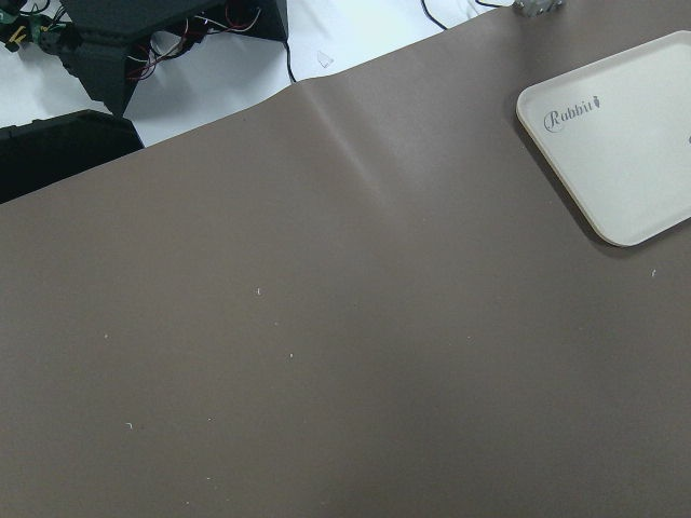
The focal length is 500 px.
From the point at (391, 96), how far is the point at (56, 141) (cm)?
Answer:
It's about 36.4 cm.
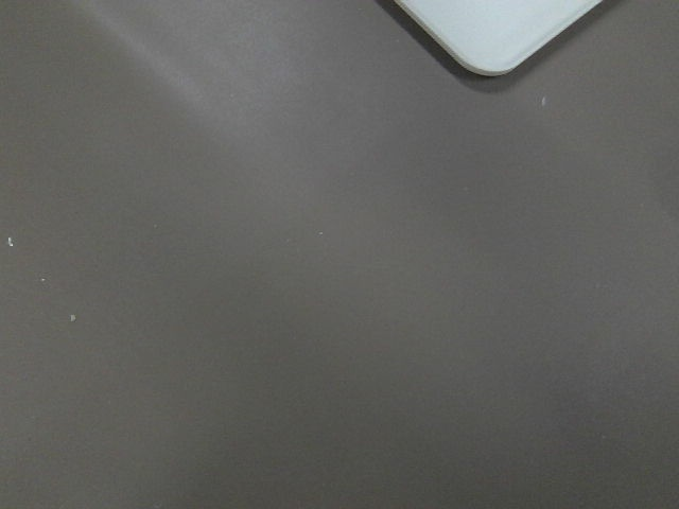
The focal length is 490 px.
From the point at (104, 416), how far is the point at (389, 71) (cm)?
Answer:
It's about 33.1 cm.
